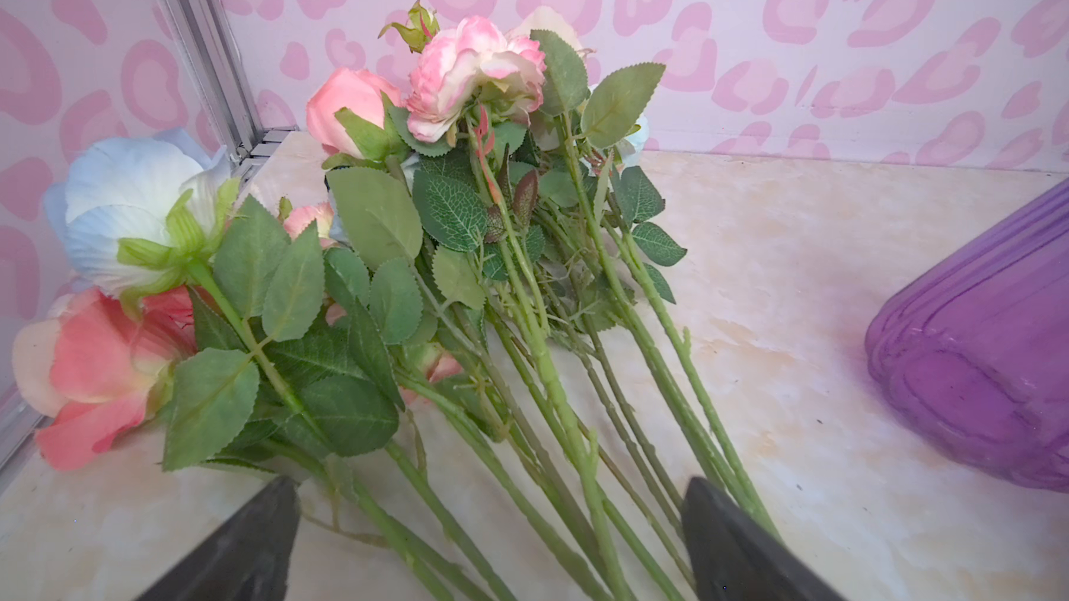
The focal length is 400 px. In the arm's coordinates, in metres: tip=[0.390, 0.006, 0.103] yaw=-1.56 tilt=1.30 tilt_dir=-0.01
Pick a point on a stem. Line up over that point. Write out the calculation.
Stem: at (451, 527)
Going straight down, the gripper lands at: (478, 588)
Error right in the image ~ -0.011 m
Error up in the image ~ 0.017 m
Image right, in the arm's axes = (cos(yaw), sin(yaw)) = (cos(-1.56), sin(-1.56)) = (0.011, -1.000)
Image up, in the arm's axes = (-sin(yaw), cos(yaw)) = (1.000, 0.011)
Move = error right * image right + error up * image up = -0.011 * (0.011, -1.000) + 0.017 * (1.000, 0.011) = (0.017, 0.011) m
Target = tip + move = (0.390, 0.006) + (0.017, 0.011) = (0.407, 0.017) m
Length of the move = sqrt(0.017**2 + 0.011**2) = 0.02025 m
Lined up already (within 0.02 m)? 0.02025 >= 0.02, so no
